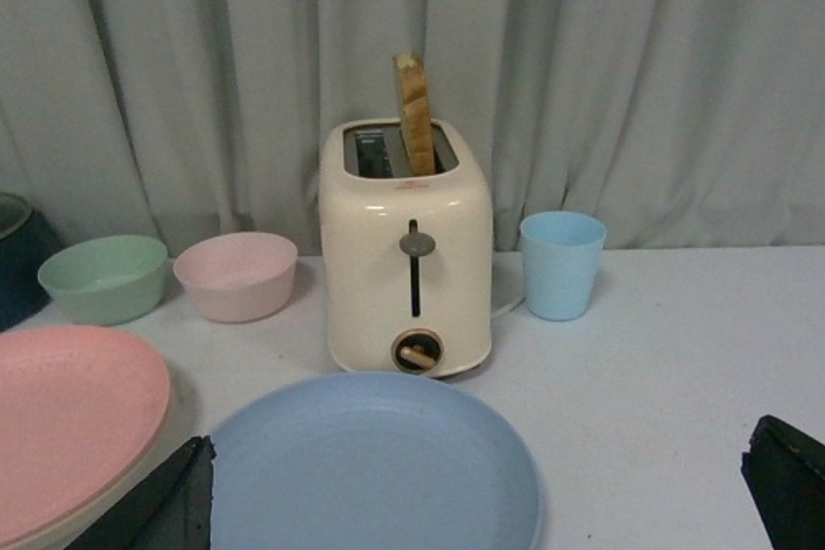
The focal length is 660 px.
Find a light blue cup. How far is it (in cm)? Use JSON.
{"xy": [569, 273], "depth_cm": 58.3}
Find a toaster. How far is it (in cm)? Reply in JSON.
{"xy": [408, 240], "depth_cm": 44.9}
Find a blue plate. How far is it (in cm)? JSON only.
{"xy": [378, 495], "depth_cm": 42.5}
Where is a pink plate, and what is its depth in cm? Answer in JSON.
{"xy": [2, 440], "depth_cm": 47.9}
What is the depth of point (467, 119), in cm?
62.1
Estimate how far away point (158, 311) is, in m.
0.643
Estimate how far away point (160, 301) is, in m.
0.658
